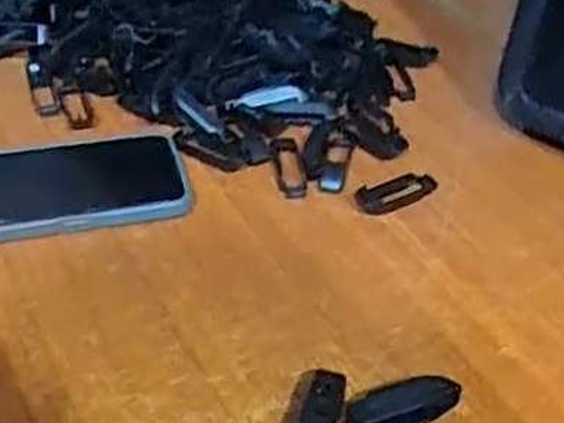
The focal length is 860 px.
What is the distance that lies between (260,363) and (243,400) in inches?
0.94

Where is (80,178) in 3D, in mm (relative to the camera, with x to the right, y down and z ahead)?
(-121, -20, 510)

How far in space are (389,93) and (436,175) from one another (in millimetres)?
103

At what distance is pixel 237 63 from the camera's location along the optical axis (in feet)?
1.96

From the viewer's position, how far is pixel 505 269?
0.48 meters

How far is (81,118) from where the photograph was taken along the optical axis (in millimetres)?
569

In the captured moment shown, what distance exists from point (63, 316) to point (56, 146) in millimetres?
146

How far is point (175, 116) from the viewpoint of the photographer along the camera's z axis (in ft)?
1.86

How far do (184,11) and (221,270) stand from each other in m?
0.23

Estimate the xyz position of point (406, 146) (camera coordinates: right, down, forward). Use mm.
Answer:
(81, -42, 572)

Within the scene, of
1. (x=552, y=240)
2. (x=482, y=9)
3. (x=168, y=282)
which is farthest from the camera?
(x=482, y=9)

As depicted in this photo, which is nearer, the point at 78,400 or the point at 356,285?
the point at 78,400

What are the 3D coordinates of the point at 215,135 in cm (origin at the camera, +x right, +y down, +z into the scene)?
(-4.3, -4.8, 55.3)

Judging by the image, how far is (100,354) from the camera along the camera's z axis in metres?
0.41

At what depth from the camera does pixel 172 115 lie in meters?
0.57

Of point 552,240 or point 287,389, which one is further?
point 552,240

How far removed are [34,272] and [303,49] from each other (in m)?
0.26

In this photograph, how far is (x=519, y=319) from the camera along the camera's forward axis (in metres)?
0.46

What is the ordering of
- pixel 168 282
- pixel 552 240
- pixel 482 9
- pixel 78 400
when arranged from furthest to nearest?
pixel 482 9 → pixel 552 240 → pixel 168 282 → pixel 78 400

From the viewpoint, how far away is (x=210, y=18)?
606 mm

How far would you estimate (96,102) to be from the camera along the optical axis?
593mm

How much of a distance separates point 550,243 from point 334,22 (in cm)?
25.2

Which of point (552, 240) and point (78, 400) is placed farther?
point (552, 240)
